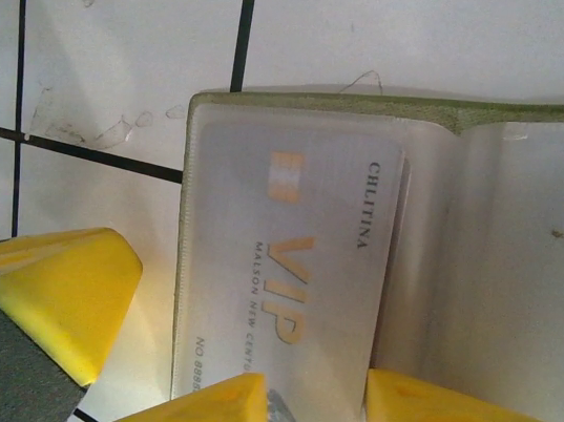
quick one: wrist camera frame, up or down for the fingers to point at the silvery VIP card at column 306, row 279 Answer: Up
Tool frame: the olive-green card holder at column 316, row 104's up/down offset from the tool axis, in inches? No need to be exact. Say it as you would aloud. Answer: Up: two inches
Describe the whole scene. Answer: A silvery VIP card sits in a clear pocket of an open, green-edged card holder. The holder lies on white tiles with dark lines between them. Yellow gripper tips show along the bottom edge, and another yellow piece is at the left.
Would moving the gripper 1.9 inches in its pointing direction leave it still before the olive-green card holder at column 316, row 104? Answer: No
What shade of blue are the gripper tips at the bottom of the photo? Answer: The gripper tips are yellow, not blue.
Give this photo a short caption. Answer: Card in a holder on tiles
